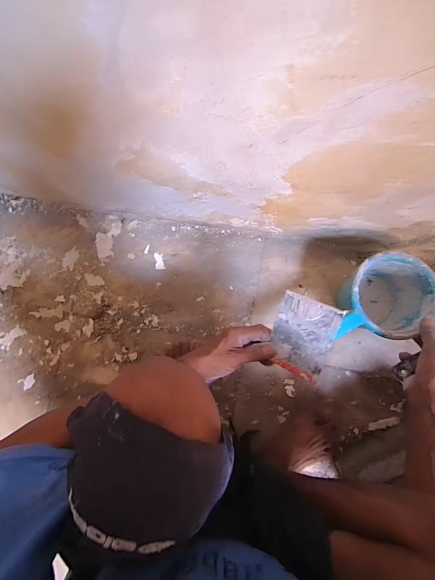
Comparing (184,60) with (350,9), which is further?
(184,60)

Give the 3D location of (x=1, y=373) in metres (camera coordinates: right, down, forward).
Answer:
(-0.485, 0.187, 0.625)

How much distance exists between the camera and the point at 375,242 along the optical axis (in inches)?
21.47

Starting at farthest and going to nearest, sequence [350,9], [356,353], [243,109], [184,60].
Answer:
[356,353] → [243,109] → [184,60] → [350,9]

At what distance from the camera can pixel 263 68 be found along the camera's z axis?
0.742 feet

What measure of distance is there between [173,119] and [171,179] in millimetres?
153

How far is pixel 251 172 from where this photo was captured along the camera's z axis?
0.39m

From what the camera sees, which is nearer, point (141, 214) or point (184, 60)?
point (184, 60)

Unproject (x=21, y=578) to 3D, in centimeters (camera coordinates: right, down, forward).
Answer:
(-13.2, 19.5, 18.8)

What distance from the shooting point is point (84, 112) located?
0.32 meters

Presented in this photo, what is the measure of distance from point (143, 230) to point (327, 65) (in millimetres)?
491

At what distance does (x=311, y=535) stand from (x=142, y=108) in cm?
48.1

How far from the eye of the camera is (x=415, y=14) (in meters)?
0.17

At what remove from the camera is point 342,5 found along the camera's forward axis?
0.17 m

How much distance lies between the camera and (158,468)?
160 millimetres

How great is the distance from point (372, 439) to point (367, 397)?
0.264 feet

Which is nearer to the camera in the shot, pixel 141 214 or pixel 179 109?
pixel 179 109

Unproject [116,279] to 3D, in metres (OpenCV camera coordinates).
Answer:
(-0.229, -0.023, 0.629)

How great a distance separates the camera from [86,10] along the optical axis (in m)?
0.20

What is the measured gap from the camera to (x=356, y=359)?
1.880ft

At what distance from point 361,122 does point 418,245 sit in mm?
353

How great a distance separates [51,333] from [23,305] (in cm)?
9.2

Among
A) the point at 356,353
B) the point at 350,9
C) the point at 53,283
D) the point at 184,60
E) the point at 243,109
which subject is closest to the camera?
the point at 350,9
